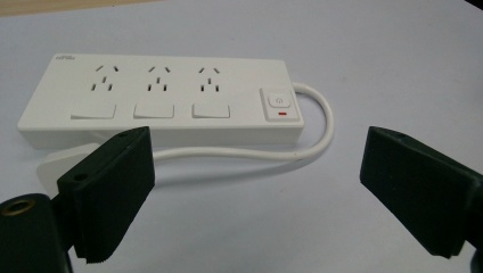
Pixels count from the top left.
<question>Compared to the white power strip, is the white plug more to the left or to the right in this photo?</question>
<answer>Left.</answer>
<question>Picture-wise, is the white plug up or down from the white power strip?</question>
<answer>Down.</answer>
